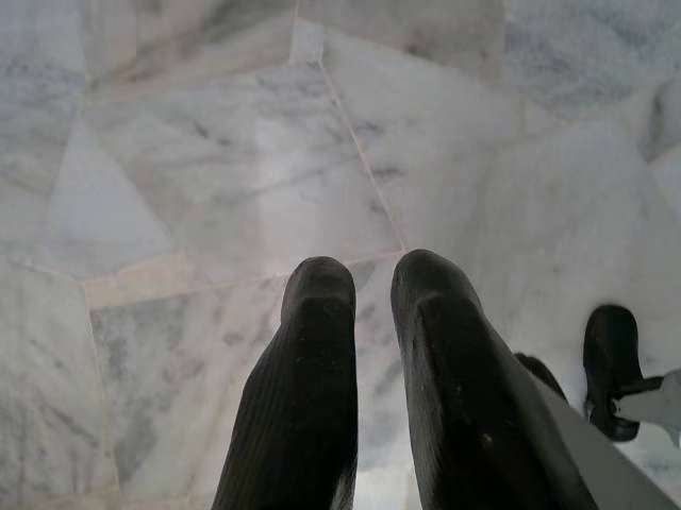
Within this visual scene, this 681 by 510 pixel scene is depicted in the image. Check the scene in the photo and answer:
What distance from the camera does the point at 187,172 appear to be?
677 millimetres

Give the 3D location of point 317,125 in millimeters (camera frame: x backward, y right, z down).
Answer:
(-663, -44, -199)

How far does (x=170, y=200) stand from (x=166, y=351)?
0.24m

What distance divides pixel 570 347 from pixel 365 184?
0.40m

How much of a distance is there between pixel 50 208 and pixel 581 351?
2.834 feet

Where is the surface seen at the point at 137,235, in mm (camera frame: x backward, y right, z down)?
(-680, -331, -31)

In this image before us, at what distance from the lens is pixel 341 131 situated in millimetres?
660

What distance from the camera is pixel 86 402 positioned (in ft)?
2.25

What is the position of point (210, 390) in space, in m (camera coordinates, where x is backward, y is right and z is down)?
(-0.675, -0.214, 0.215)

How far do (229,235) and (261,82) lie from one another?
0.803ft

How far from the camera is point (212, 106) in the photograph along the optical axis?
674 mm

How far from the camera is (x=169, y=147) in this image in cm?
67.9

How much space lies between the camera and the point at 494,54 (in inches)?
25.53

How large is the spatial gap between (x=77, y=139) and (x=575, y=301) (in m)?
0.82

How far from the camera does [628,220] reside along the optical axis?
0.64m

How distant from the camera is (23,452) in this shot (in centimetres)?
69.3

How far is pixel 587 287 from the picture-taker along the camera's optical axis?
0.64m

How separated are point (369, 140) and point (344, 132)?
1.64 inches
